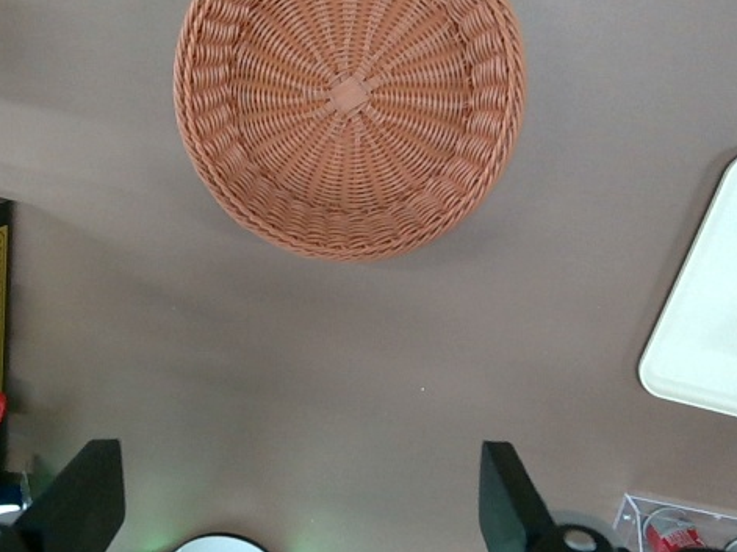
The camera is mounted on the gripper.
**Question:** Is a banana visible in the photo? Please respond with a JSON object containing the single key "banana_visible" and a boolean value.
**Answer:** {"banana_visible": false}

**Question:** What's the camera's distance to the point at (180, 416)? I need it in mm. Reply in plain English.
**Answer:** It's about 672 mm away.

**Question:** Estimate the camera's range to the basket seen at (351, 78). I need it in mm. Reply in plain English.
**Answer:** It's roughly 537 mm from the lens.

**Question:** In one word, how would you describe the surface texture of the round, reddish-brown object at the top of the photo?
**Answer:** Woven

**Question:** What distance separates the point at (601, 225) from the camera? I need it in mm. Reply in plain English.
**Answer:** The camera is 591 mm from the point at (601, 225).

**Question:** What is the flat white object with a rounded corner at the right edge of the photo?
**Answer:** It is a white tray.

